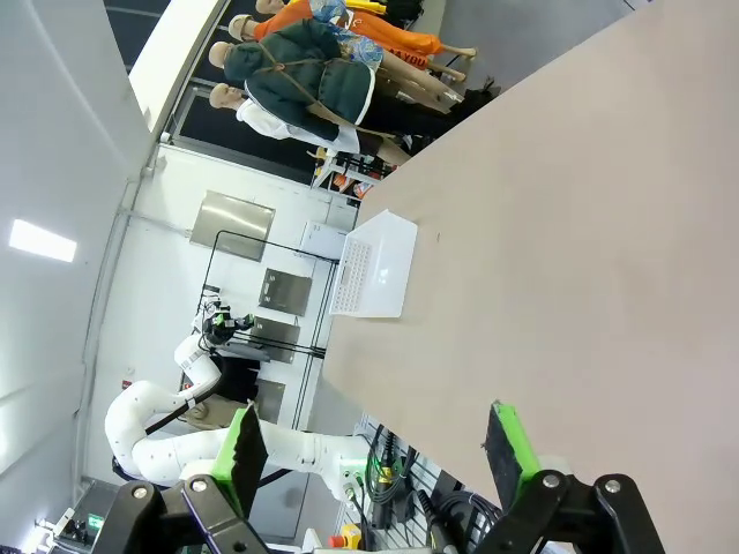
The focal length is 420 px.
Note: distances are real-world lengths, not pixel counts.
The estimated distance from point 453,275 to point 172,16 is 4.6 metres.
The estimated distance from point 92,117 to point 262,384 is 2.9 metres.
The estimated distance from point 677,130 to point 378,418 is 0.7 metres.
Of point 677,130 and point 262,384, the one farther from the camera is point 262,384.
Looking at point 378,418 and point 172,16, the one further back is point 172,16.
